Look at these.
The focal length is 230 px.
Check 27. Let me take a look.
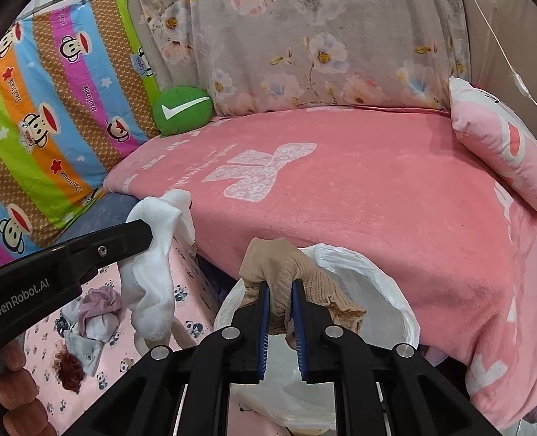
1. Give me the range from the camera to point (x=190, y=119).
About 44.0 inches from the camera.
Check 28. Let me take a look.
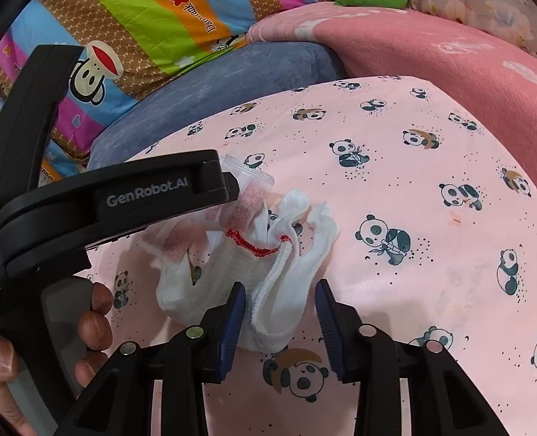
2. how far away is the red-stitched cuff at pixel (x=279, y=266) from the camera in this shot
Roughly 4.6 inches from the viewpoint.
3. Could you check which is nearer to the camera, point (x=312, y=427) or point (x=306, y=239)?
Point (x=312, y=427) is closest.
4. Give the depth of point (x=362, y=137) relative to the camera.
7.1 inches or so.
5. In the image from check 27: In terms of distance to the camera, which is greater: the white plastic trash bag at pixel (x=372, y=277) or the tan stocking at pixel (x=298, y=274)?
The more distant is the white plastic trash bag.
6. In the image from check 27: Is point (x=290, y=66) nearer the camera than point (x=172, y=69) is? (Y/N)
Y
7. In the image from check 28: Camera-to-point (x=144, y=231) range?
Around 5.9 inches.
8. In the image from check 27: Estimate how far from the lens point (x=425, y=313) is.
Approximately 10.3 inches.
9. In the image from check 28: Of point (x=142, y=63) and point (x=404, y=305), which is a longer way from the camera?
My answer is point (x=142, y=63).
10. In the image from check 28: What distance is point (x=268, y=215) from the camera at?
6.1 inches or so.
